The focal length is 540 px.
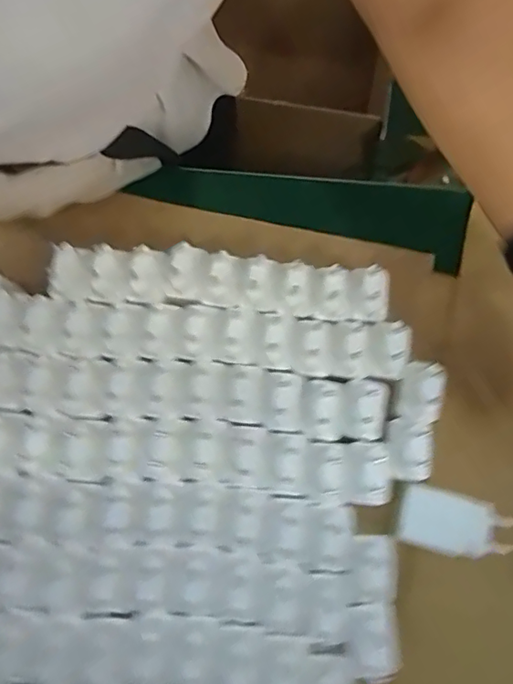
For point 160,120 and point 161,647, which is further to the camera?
point 160,120

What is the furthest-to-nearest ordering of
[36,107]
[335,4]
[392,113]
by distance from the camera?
[335,4] > [392,113] > [36,107]

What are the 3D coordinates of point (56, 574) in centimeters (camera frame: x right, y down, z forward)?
(-12.1, 14.0, 36.0)

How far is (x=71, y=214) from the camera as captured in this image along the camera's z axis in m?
0.451

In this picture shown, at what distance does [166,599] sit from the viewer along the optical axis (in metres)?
0.349

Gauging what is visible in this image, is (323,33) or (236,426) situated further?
(323,33)

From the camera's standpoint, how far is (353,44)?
1071mm

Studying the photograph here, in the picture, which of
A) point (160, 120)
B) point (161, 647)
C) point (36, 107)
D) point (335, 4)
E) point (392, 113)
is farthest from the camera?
point (335, 4)

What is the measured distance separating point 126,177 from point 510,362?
0.332 m

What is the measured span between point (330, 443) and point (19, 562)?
0.679ft

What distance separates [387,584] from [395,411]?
0.354 feet

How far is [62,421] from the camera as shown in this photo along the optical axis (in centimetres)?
38.5

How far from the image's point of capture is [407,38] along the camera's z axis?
0.291 meters

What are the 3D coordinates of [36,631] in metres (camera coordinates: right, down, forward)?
(-0.130, 0.170, 0.355)

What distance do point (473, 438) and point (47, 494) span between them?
309 mm

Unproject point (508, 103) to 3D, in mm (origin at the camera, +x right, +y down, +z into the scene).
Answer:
(144, -136, 286)

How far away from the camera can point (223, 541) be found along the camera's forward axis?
1.208 ft

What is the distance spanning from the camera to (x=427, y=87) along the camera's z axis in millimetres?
302

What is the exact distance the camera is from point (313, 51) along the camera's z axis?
1.125 meters

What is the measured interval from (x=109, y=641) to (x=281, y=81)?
1.139 meters

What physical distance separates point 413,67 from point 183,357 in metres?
0.242

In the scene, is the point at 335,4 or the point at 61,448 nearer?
the point at 61,448

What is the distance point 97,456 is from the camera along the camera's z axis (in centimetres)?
37.9
